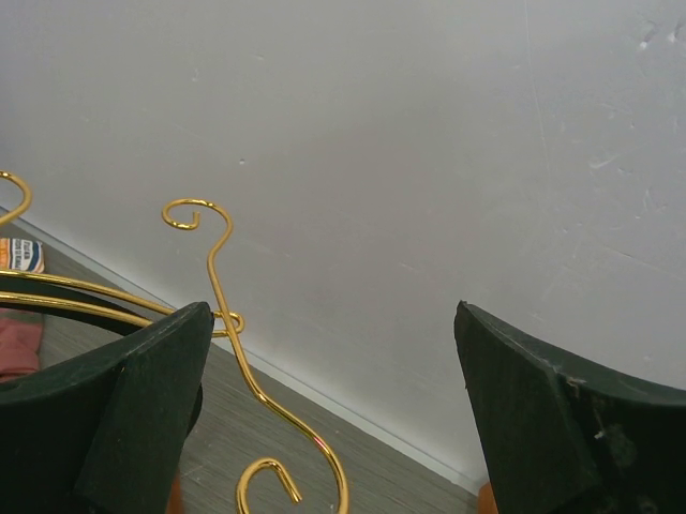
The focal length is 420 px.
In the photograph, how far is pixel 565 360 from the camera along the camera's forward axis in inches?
3.59

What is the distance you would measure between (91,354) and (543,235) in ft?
1.149

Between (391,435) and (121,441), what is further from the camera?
(391,435)

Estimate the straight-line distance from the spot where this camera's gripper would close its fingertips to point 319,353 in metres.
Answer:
0.378

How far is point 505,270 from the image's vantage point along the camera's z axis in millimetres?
382

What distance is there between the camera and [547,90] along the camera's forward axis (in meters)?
0.307

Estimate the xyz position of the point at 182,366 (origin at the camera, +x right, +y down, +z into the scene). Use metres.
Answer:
(-0.045, 0.031, 0.123)

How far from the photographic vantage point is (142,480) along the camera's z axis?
9.8cm

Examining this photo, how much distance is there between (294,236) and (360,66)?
0.590 ft

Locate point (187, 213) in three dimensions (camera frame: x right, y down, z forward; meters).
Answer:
(-0.173, -0.055, 0.483)

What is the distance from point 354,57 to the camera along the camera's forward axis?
1.125ft

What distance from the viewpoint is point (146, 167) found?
47.2 cm

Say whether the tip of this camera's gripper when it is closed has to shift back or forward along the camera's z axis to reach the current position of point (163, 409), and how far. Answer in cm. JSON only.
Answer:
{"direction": "back", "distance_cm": 4.0}

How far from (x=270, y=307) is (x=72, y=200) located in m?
0.297

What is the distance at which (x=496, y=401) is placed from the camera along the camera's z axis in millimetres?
110

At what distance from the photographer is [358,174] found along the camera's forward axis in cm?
38.9

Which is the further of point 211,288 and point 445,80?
point 211,288

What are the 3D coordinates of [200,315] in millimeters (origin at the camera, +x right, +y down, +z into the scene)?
(-45, 18, 140)

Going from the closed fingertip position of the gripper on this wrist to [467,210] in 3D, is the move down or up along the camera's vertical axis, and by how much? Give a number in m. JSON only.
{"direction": "up", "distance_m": 0.063}

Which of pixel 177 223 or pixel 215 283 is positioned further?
pixel 215 283

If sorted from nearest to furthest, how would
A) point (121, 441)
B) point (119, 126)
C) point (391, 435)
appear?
point (121, 441)
point (119, 126)
point (391, 435)

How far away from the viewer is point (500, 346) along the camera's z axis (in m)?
0.108

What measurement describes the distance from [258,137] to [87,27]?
20.7 centimetres

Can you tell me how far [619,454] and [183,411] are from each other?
0.109m

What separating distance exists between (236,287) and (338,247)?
0.501 ft

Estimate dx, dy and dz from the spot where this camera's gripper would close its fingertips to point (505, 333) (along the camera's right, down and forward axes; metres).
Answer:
(0.046, 0.001, -0.040)

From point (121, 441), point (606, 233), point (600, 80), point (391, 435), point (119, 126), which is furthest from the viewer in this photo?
point (391, 435)
